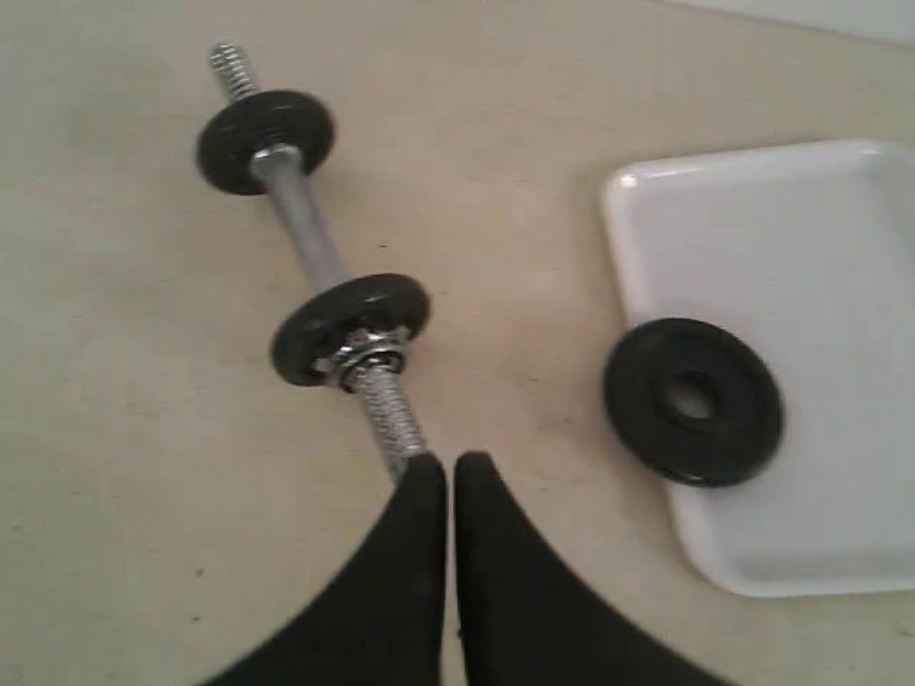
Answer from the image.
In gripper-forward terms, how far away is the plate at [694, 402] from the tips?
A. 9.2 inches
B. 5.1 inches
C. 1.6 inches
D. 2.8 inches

A

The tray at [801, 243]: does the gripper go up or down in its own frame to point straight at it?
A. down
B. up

A

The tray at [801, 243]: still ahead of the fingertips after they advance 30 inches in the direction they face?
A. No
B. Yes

A

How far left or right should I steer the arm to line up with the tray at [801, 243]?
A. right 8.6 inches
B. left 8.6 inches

A

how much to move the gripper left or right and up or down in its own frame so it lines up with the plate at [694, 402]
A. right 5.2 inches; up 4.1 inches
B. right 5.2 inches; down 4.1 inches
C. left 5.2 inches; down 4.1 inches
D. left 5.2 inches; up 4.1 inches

B

